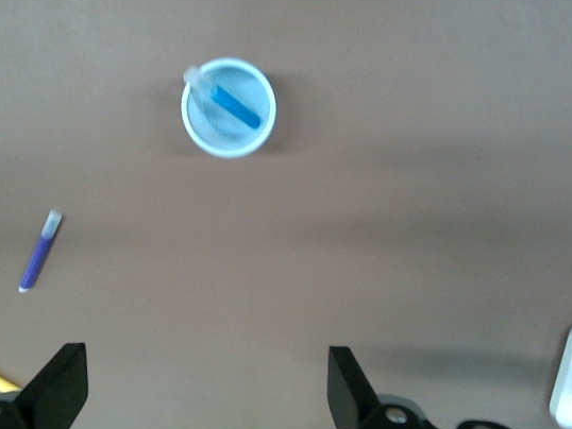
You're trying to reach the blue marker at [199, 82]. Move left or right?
left
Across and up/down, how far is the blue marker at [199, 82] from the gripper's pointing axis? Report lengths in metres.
0.023 metres to the left; 0.148 metres up
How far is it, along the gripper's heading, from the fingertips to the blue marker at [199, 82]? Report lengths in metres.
0.230 metres
